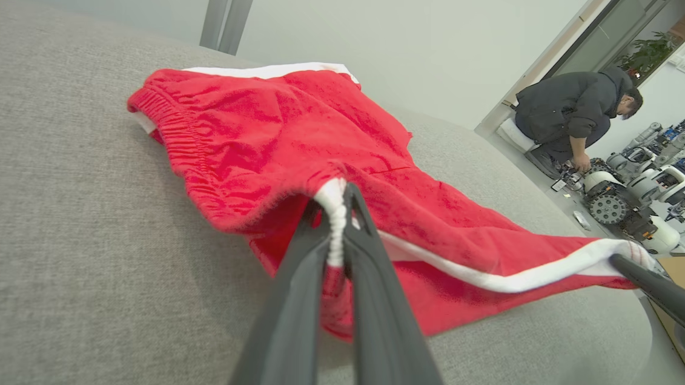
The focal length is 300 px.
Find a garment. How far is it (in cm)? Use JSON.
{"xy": [564, 105], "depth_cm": 199.9}
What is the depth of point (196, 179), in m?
0.149
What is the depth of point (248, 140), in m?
0.183
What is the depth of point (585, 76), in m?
1.928
